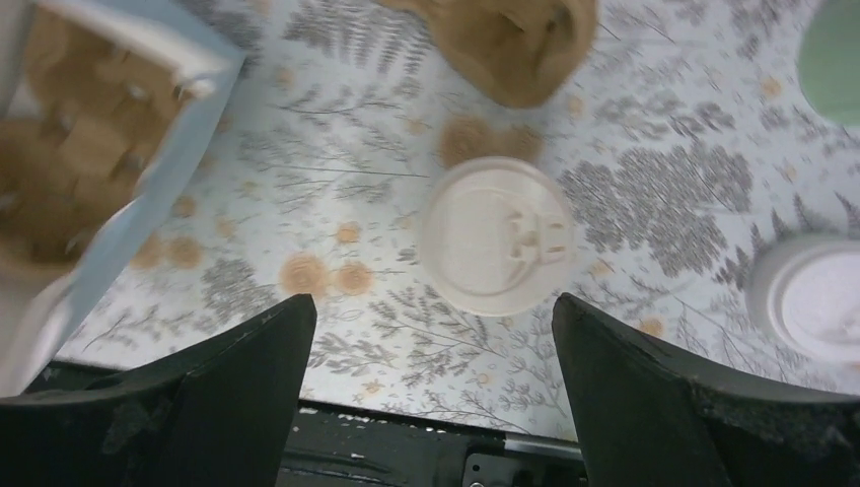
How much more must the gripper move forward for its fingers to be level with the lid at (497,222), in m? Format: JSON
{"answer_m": 0.081}

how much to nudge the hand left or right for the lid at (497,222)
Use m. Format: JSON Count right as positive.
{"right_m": 0.035}

